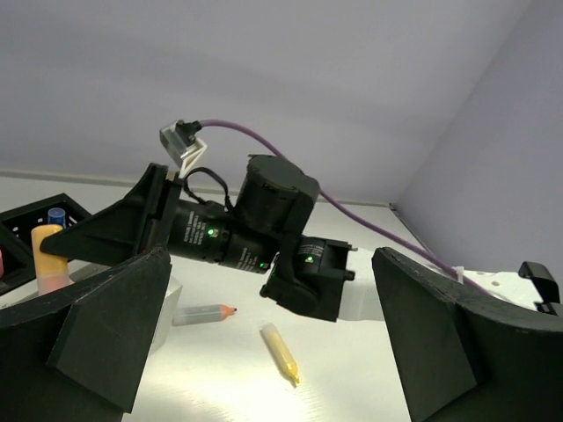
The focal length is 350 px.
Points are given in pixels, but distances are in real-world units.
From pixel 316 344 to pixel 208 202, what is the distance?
0.353 m

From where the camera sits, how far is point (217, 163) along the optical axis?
0.832 metres

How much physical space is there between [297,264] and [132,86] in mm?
519

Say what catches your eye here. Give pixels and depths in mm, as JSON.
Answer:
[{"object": "yellow marker", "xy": [281, 353], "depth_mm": 528}, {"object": "orange-tipped marker", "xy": [204, 313], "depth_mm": 535}]

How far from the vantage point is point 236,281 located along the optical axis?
622mm

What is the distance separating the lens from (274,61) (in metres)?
0.708

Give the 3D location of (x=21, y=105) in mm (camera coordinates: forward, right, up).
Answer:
(600, -463, 194)

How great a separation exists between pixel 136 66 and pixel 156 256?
1.987ft

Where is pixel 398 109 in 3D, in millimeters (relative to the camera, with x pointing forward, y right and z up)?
(904, 303, 281)

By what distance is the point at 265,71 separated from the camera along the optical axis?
0.715 metres

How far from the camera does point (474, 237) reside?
91.4cm

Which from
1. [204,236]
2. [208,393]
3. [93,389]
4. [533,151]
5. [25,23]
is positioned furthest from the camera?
[533,151]

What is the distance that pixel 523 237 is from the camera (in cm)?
80.8

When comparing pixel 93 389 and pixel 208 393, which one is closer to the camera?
pixel 93 389

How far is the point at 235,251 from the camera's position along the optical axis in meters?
0.331

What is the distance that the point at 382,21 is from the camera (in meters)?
0.730

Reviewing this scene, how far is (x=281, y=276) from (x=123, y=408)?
22.4 cm

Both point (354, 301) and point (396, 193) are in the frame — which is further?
point (396, 193)
